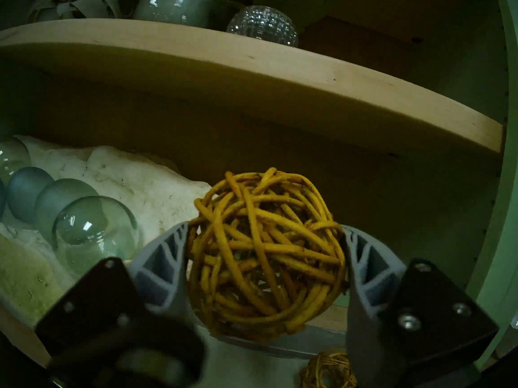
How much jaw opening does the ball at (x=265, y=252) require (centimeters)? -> 6.6
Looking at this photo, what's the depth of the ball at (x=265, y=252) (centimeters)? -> 8.2
